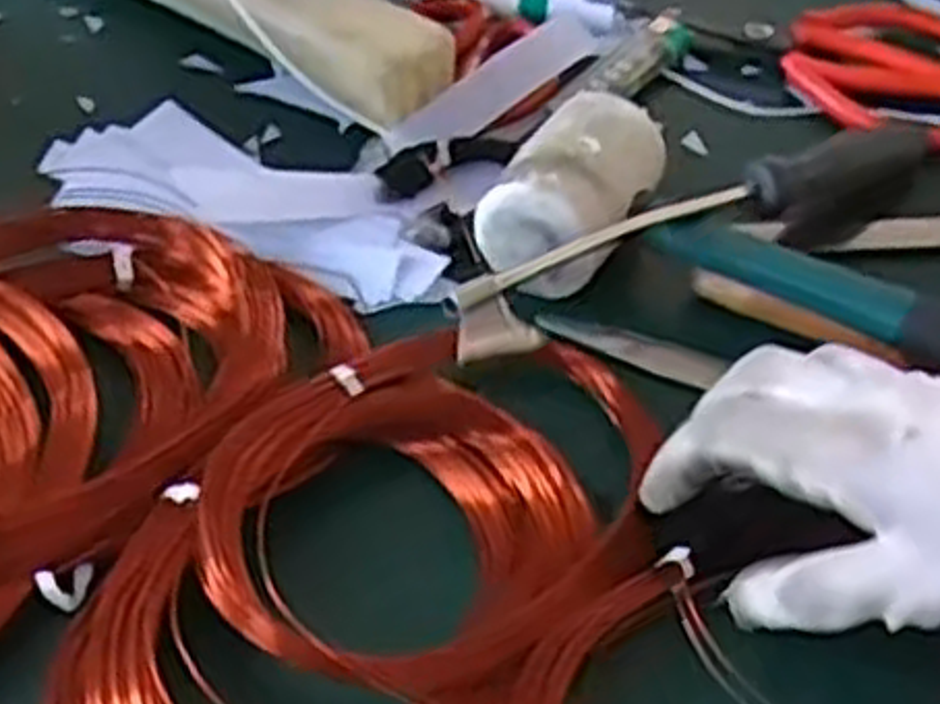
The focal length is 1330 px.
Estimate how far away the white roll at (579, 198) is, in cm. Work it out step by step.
Edges: (648, 113), (521, 291)
True size: about 7.8 cm
Size in pixels = sqrt((648 - 521)^2 + (291 - 113)^2) = 219 px
Distance = focal length * true size / size in pixels = 1330 * 7.8 / 219 = 47.4 cm
